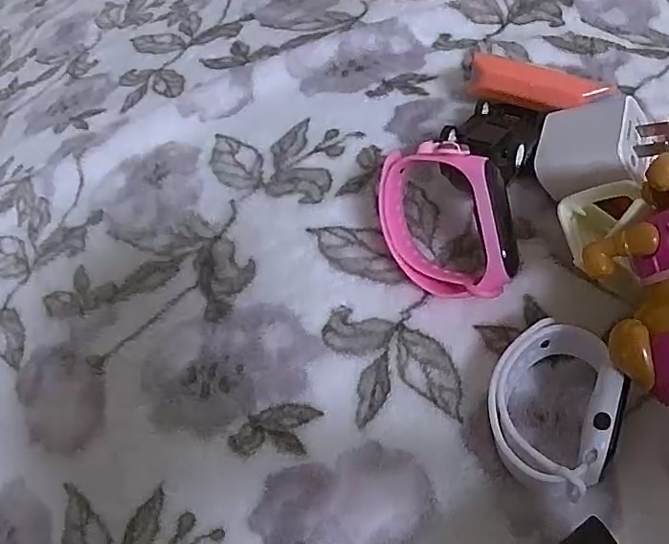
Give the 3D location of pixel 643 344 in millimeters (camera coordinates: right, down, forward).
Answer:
(92, 18, 158)

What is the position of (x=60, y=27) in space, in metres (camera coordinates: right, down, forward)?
(-0.245, -0.235, 0.465)

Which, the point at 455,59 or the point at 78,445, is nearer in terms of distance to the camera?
the point at 78,445

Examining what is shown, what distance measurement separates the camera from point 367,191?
10.72 inches

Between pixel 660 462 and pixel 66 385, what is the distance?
25.0 cm

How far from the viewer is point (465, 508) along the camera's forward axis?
0.185 meters

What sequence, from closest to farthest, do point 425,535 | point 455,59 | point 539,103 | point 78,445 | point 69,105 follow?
point 425,535 < point 78,445 < point 539,103 < point 455,59 < point 69,105

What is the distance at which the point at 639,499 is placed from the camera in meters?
0.174

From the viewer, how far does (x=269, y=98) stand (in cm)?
32.6

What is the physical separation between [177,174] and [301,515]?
0.191m

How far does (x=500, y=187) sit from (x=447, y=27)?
0.536 ft

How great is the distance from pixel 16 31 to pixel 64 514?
49.6 centimetres

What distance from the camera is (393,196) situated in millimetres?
236

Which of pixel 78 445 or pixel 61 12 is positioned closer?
pixel 78 445

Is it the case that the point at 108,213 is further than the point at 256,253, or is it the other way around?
the point at 108,213

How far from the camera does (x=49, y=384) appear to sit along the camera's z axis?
0.248 meters

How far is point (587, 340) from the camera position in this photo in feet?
0.642

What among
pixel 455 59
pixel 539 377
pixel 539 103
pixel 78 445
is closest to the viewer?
pixel 539 377

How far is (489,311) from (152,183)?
0.188 meters

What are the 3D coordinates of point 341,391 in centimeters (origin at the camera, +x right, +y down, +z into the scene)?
(0.2, 4.5, 21.9)

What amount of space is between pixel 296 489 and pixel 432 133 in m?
0.182

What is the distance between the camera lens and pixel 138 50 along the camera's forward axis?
39.7cm

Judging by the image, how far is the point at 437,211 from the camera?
258 mm
